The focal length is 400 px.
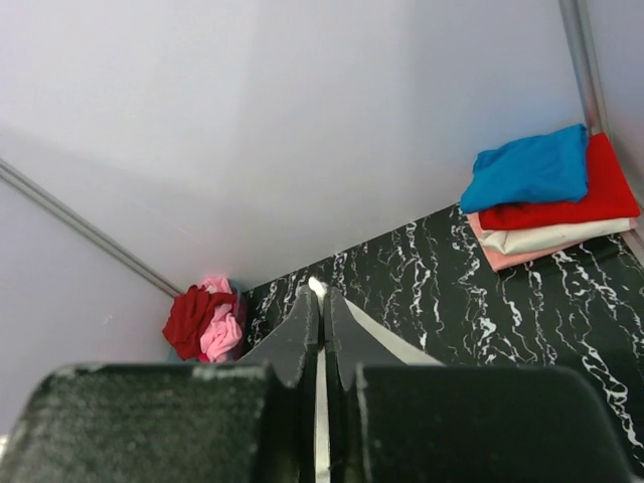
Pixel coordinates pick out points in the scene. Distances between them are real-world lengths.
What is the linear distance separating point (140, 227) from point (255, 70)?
0.564 meters

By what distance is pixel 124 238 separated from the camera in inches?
43.39

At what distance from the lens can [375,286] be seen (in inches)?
37.07

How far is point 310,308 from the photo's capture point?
0.118m

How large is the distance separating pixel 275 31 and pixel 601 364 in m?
0.756

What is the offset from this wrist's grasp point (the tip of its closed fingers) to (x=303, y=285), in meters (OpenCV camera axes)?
(-0.062, 0.091, 0.956)

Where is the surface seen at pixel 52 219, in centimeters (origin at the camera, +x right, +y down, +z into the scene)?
(-70.4, -6.7, 100.5)

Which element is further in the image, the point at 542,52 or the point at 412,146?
the point at 412,146

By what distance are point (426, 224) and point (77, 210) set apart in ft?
2.960

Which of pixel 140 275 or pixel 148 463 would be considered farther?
pixel 140 275

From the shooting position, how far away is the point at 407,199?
3.161 feet

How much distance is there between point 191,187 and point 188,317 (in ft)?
1.183

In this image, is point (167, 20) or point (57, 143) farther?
point (57, 143)

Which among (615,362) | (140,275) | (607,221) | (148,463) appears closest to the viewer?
(148,463)

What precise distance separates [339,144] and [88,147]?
0.568 metres

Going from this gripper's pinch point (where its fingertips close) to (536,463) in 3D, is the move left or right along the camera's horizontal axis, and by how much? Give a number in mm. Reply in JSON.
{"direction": "right", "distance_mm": 18}

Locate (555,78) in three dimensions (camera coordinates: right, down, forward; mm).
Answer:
(434, -315, 736)

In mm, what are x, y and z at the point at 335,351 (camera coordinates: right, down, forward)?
(2, 23, 86)

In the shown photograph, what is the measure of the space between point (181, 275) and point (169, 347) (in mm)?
218

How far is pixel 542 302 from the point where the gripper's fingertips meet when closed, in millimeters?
663

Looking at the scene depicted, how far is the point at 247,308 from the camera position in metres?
1.170

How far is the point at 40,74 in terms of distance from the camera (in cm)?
76.1

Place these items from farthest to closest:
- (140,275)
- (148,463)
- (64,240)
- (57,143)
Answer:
(140,275) → (64,240) → (57,143) → (148,463)

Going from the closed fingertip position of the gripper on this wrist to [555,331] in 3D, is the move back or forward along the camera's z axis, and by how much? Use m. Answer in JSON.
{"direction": "forward", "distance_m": 0.493}

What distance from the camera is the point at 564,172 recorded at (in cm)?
69.5

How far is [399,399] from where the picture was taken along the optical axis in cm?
3.2

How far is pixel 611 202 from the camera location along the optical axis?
661 millimetres
